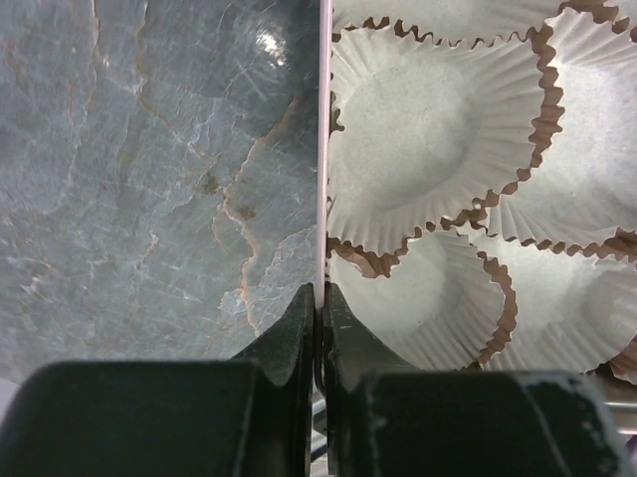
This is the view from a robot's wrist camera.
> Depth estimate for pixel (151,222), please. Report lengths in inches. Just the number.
9.2
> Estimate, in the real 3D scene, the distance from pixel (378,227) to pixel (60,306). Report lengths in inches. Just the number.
9.9
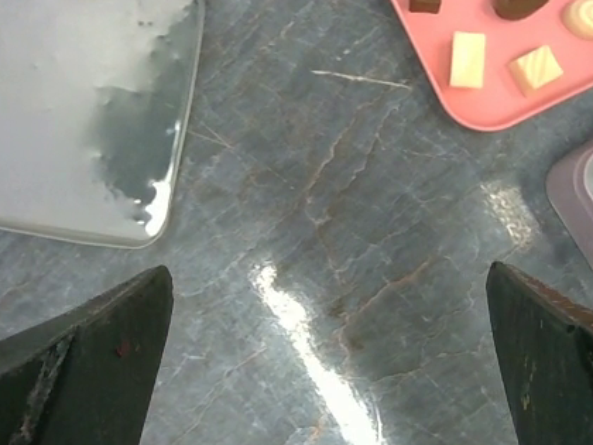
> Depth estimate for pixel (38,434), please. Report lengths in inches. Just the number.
3.4
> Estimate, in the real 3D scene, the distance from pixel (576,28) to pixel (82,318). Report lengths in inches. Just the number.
14.4
